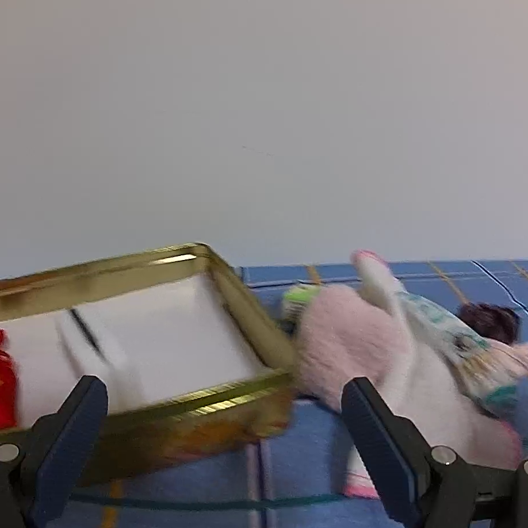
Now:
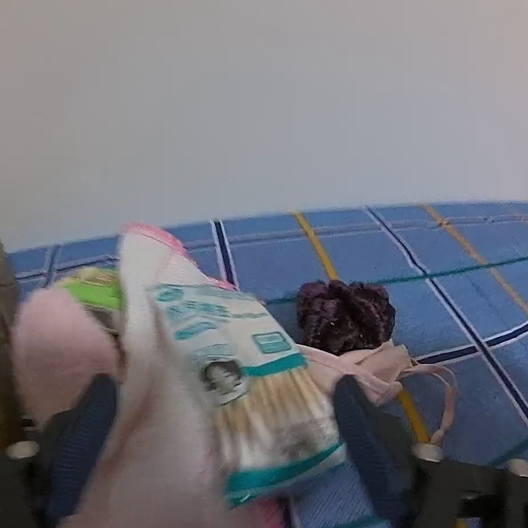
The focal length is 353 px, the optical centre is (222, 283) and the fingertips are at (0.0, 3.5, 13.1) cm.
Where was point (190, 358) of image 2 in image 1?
[446, 333]
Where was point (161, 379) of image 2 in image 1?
[421, 349]
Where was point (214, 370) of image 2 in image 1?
[464, 338]
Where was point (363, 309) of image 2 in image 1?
[507, 319]
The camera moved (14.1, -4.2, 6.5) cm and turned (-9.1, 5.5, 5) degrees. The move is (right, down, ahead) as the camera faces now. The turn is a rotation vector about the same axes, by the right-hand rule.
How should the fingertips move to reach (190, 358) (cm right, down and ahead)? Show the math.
In image 1: (446, 333)
Lens distortion: too large to triangulate
Depth by eye ≈ 14.5 cm
Right of the camera = (x - centre x) × depth / focal length = (190 - 222) × 14.5 / 353 = -1.3 cm
Down from the camera = (y - centre y) × depth / focal length = (358 - 283) × 14.5 / 353 = 3.1 cm
Offset = (right, down, depth) - fingertips = (-1.3, 3.1, 14.5) - (0.0, 3.5, 13.1) = (-1.3, -0.4, 1.4) cm
Would closing now pinch that exact spot? no
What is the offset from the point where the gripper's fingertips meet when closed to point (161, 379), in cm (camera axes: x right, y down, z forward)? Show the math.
In image 1: (421, 349)
Lens distortion: too large to triangulate
Depth by eye ≈ 13.8 cm
Right of the camera ≈ -2.5 cm
Down from the camera ≈ 3.9 cm
Offset = (right, down, depth) - fingertips = (-2.5, 3.9, 13.8) - (0.0, 3.5, 13.1) = (-2.5, 0.4, 0.7) cm
Would closing now pinch that exact spot? maybe
